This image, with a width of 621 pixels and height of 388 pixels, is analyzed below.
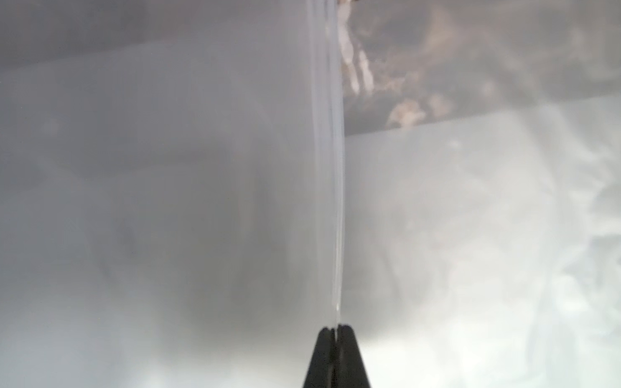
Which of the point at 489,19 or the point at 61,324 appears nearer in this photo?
the point at 489,19

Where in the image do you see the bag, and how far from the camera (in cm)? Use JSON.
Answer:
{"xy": [153, 161], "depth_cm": 12.0}

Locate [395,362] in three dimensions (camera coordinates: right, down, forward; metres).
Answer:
(0.036, 0.066, 0.118)

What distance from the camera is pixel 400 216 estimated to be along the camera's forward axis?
11.4 cm

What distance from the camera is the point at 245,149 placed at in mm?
117

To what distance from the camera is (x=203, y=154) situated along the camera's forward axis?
119 millimetres

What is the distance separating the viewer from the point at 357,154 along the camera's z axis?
114mm

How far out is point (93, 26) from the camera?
0.119m

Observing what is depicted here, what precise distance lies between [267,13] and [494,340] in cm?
15.7

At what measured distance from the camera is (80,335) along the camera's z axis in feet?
0.418

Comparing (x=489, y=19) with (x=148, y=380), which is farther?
(x=148, y=380)

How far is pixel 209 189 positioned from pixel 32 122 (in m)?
0.078

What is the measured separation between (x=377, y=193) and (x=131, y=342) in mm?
118

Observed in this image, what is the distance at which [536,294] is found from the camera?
0.111m

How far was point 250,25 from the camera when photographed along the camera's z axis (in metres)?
0.114

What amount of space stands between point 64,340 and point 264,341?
0.083 meters

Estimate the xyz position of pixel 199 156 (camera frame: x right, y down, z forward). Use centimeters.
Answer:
(-4.5, -1.5, 11.9)
